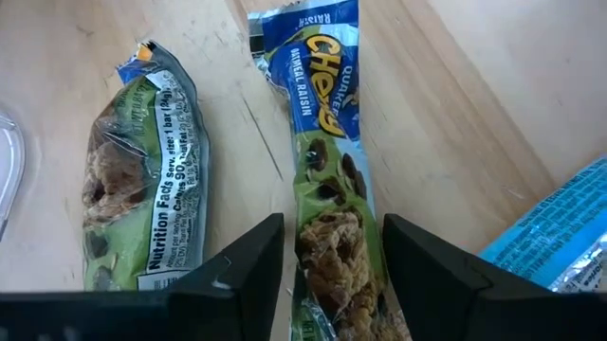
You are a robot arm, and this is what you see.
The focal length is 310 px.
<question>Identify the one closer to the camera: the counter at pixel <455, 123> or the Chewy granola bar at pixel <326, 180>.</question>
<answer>The Chewy granola bar is nearer the lens.</answer>
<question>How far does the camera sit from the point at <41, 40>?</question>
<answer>It's roughly 4.8 inches from the lens.</answer>
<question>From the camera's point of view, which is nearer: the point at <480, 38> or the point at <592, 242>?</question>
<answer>The point at <592, 242> is nearer the lens.</answer>
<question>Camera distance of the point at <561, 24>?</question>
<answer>Roughly 4.5 inches from the viewpoint.</answer>
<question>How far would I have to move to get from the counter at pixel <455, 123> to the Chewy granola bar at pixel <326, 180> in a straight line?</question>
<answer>Around 2.3 inches, point to point.</answer>
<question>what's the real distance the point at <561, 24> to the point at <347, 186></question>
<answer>Somewhere around 4.2 inches.</answer>
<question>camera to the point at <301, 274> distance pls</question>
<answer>Looks like 3.2 inches.</answer>
